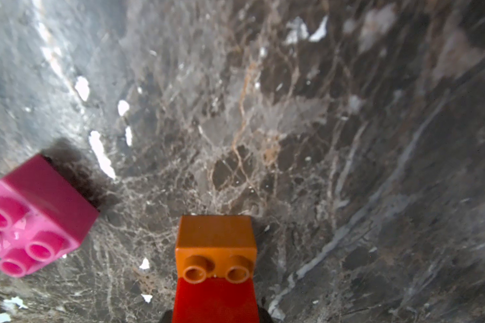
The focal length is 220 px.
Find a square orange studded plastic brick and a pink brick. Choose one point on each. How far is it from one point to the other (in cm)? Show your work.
Square orange studded plastic brick: pixel (215, 248), depth ≈ 8.4 cm
Pink brick: pixel (31, 219), depth ≈ 7.6 cm
Offset in the image plane ≈ 6.5 cm
Depth offset = 8.4 - 7.6 = 0.8 cm
Straight-line distance = √(offset in the image plane² + depth offset²) = √(6.5² + 0.8²) = 6.5 cm
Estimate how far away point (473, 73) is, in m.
0.070
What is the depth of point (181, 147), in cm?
8.3
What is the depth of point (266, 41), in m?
0.066
